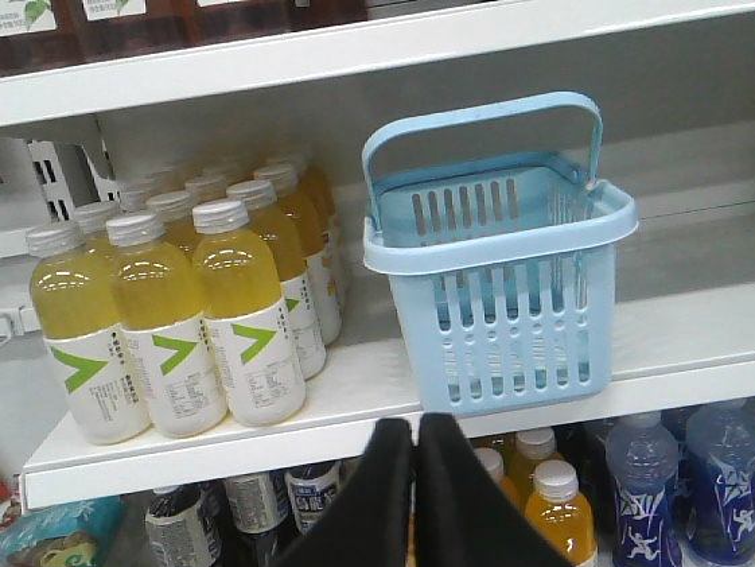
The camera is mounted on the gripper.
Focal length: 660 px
[INFO] the basket handle at (555, 100) ahead of fingertips along the tool axis (centimetres): 37
[INFO] up-down alignment to the basket handle at (555, 100), tool frame (centimetres): up 3
[INFO] the basket handle at (555, 100) lateral offset from jaws (centimetres): right 10
